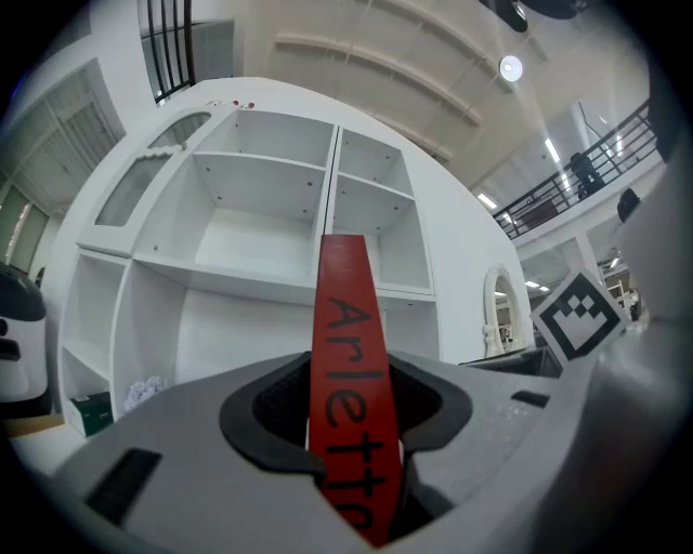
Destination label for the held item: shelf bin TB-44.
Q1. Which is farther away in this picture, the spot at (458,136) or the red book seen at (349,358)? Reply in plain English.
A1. Measured from the camera, the farther of the spot at (458,136) and the red book seen at (349,358) is the spot at (458,136).

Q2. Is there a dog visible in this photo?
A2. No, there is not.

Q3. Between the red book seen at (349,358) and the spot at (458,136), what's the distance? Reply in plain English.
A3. The real-world distance between the red book seen at (349,358) and the spot at (458,136) is approximately 6019 mm.

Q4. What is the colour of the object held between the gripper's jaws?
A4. The object held between the jaws is red.

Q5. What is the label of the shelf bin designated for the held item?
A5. The designated shelf bin is labelled TB-44.

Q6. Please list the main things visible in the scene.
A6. Shelving unit, lettered object, gripper, square marker, railing, ceiling lights

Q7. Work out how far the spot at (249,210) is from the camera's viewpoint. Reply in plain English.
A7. In this image, the depth of the spot at (249,210) is roughly 545 mm.

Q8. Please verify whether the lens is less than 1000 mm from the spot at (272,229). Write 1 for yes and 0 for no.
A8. 1

